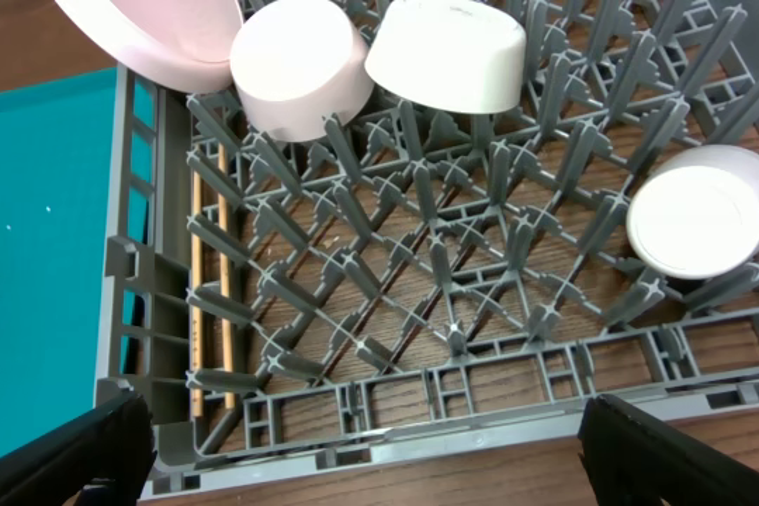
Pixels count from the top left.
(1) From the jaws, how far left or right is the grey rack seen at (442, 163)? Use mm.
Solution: right 57 millimetres
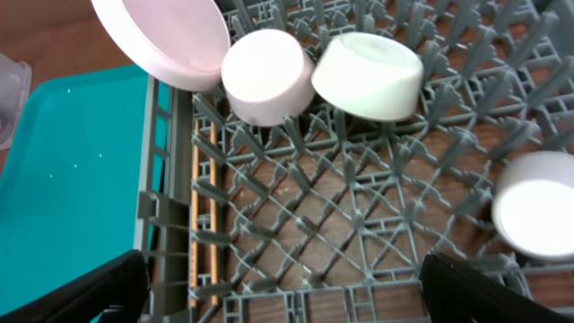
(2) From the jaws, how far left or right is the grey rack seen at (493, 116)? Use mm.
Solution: right 242 millimetres
